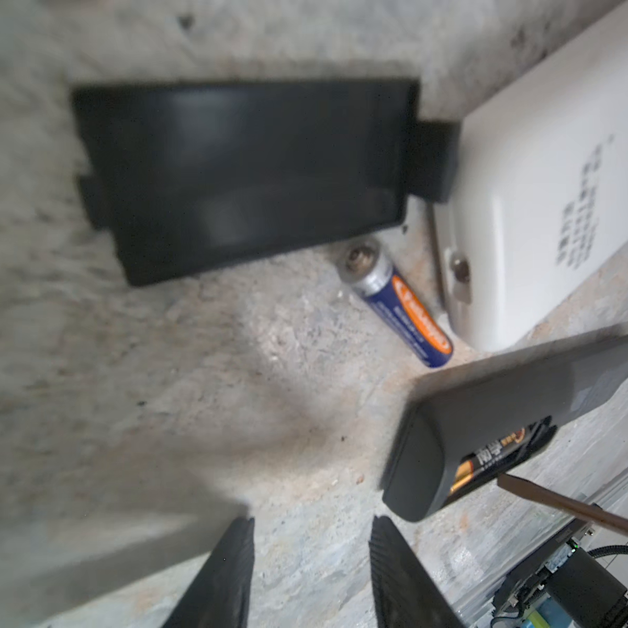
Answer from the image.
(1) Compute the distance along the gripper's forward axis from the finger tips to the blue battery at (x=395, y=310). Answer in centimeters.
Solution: 0.7 centimeters.
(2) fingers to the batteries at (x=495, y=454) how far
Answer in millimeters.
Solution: 71 millimeters.
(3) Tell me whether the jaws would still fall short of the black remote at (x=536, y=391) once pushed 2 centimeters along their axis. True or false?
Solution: True.
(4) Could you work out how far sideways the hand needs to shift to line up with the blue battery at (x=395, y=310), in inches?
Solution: 0.7 inches to the right.
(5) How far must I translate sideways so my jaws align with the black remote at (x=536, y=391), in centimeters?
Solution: 8.4 centimeters to the right.
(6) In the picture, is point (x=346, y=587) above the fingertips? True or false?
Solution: False.
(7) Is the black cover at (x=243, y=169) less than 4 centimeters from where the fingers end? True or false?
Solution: False.
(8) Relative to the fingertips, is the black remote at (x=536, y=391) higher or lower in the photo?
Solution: Higher.
